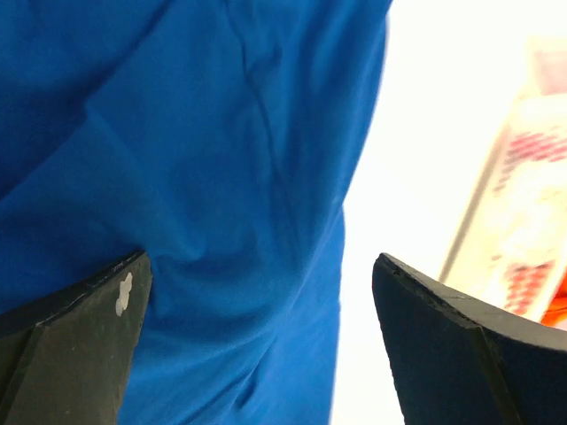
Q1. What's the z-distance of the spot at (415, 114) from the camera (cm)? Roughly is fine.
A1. 28 centimetres

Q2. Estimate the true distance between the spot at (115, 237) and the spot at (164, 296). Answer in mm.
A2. 37 millimetres

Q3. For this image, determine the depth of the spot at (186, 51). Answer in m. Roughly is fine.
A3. 0.13 metres

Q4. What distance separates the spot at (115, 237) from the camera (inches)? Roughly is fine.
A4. 5 inches

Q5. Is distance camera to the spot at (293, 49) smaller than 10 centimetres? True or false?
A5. false

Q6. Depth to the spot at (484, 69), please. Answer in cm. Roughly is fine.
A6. 34 centimetres

